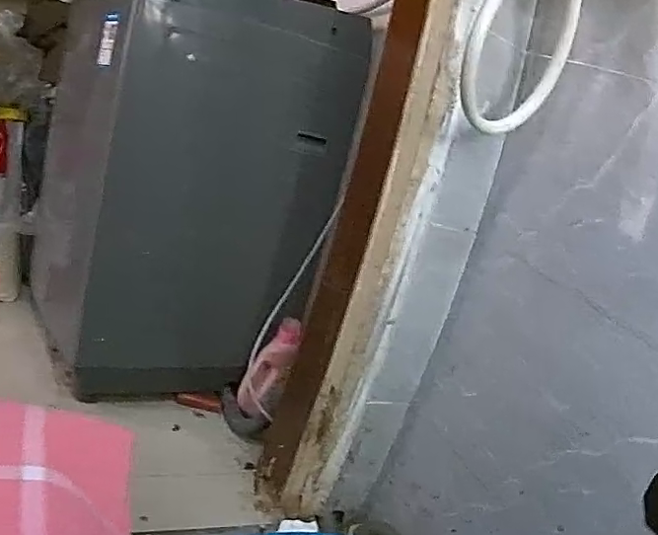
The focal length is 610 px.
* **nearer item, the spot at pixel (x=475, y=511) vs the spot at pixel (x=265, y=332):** the spot at pixel (x=475, y=511)
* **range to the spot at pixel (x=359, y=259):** 89.2 centimetres
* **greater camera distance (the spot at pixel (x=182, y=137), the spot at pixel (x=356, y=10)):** the spot at pixel (x=356, y=10)
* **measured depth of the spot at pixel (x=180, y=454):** 104.8 centimetres
